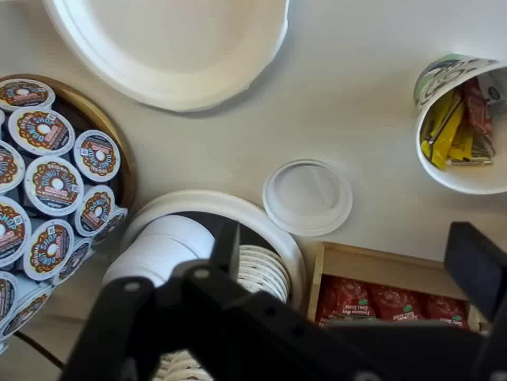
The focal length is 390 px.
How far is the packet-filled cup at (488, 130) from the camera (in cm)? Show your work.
Physical size ~ 8.7 cm
Edges: (481, 194), (497, 61)
Size in the image = sqrt((497 - 481)**2 + (194 - 61)**2) = 134 px
Distance from the camera = focal length * physical size / size in the image = 390 * 8.7 / 134 = 25.3 cm
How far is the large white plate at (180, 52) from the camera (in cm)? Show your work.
Physical size ~ 18.2 cm
Edges: (77, 55), (274, 55)
Size in the image = 274 - 77 = 197 px
Distance from the camera = focal length * physical size / size in the image = 390 * 18.2 / 197 = 36.0 cm
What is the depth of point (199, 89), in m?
0.371
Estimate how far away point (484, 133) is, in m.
0.281
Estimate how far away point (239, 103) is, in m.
0.375
